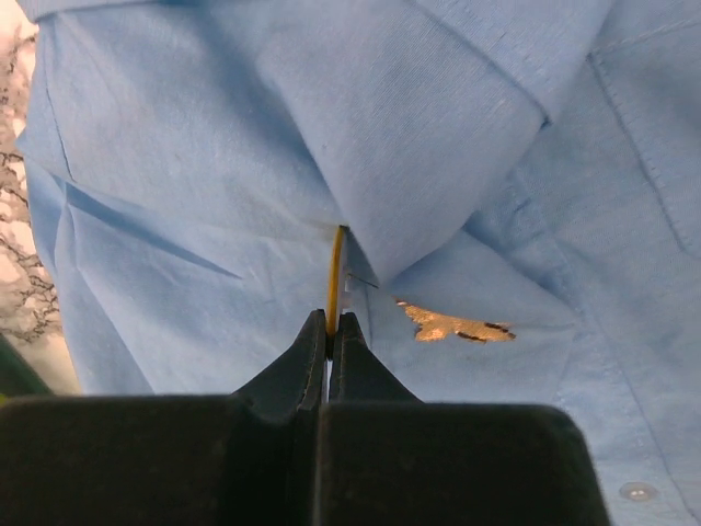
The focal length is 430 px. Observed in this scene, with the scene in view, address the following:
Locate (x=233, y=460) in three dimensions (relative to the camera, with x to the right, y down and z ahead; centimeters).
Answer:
(-1.0, 1.7, 3.7)

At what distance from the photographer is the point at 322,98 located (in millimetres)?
107

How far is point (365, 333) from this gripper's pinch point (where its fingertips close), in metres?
0.030

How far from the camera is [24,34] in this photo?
173 millimetres

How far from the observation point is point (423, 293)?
0.393 ft

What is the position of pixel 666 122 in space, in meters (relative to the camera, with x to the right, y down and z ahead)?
(0.084, -0.039, 0.114)

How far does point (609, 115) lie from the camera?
11.8cm

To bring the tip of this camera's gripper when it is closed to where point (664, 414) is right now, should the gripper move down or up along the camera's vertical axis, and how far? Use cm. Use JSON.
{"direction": "down", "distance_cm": 3.5}

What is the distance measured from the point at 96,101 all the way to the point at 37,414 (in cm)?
13.2

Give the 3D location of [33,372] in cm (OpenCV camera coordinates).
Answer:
(-24.2, 7.8, 32.0)

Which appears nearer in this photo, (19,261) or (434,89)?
(434,89)

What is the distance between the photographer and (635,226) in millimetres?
129

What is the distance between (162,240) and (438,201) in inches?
5.45

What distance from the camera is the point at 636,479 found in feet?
0.565

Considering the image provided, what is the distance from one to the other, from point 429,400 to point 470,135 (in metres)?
0.119

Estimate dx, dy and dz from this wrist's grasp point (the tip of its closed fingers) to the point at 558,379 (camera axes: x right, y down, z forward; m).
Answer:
(0.084, 0.024, 0.013)

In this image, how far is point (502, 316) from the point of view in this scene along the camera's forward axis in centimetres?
13.0

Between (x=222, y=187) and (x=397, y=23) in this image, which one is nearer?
(x=397, y=23)

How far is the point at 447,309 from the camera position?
0.126 metres

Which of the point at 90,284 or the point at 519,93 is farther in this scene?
the point at 90,284

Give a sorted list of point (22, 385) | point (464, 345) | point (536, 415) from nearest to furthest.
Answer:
point (536, 415), point (464, 345), point (22, 385)

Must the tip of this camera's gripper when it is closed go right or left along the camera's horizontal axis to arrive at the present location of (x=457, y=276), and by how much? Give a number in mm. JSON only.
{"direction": "right", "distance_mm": 36}

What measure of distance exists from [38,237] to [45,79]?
97mm

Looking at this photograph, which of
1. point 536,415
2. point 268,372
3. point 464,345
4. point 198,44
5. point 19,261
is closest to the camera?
point 536,415

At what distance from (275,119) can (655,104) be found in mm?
104

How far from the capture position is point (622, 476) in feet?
0.568

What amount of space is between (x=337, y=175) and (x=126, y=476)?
0.291 feet
